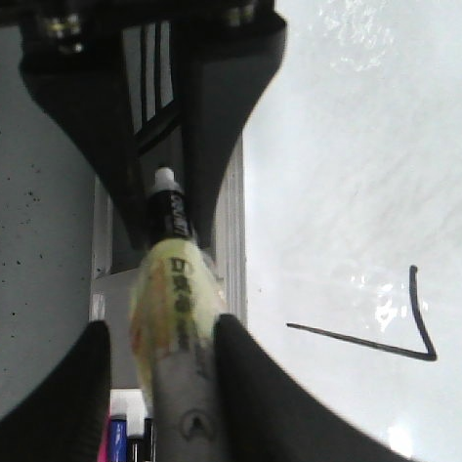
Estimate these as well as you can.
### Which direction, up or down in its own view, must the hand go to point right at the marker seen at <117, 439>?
down

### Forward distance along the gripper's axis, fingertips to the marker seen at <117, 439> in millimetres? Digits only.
206

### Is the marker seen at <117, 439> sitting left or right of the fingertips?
left

